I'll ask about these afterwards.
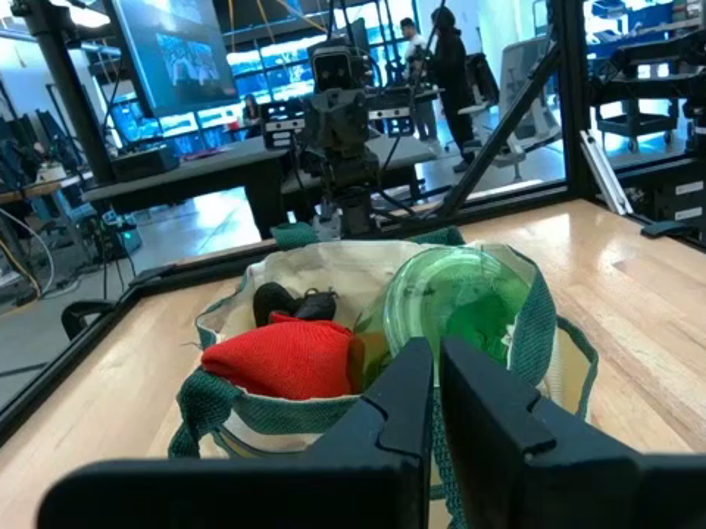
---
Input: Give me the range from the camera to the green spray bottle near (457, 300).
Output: roughly 182 mm
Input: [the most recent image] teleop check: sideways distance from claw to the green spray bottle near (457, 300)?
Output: right: 18 mm
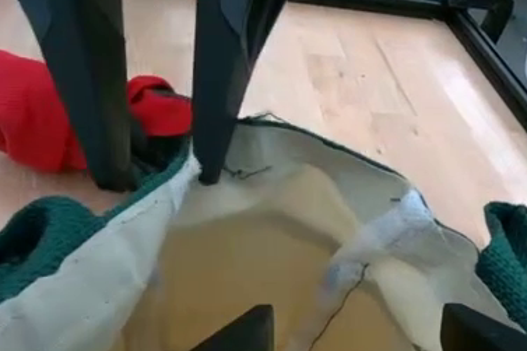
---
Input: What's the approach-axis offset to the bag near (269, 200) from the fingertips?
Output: roughly 46 mm
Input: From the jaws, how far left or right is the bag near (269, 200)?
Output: left: 25 mm
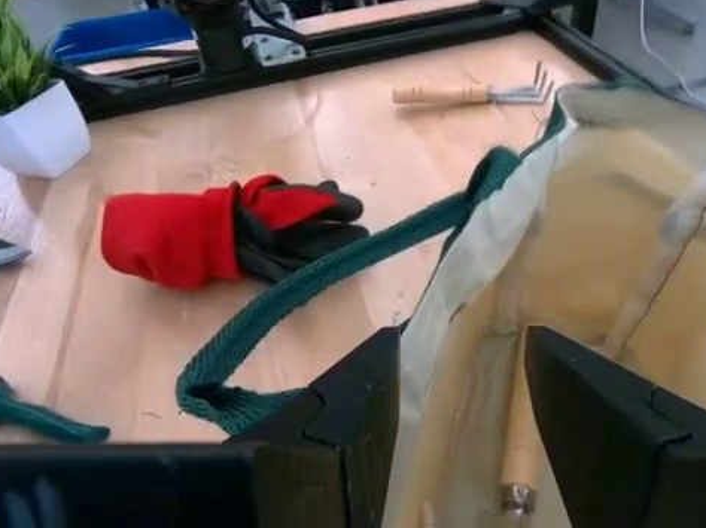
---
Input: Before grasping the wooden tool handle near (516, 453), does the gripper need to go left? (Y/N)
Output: N
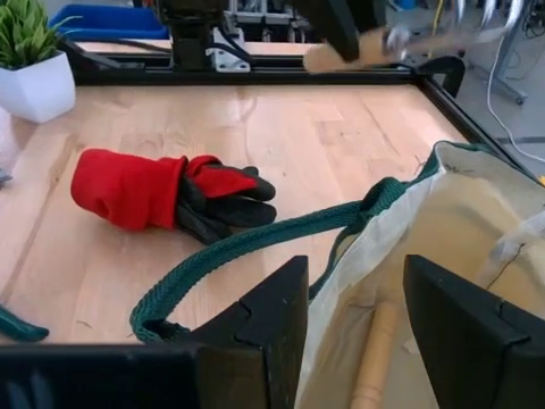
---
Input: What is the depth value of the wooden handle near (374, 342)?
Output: roughly 258 mm
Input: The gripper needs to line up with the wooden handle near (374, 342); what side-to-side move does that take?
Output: right: 27 mm
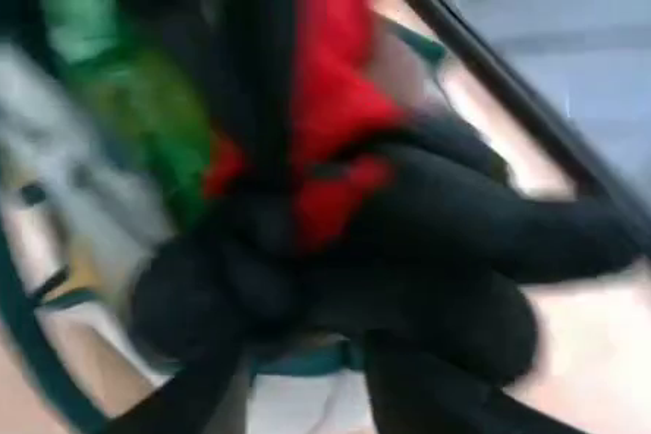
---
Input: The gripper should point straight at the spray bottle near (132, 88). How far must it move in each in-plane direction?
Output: left: 47 mm; up: 56 mm
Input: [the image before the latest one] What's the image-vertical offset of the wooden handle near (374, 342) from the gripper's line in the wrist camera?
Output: down: 125 mm
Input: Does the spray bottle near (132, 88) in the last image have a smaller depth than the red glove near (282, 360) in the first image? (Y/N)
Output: Y
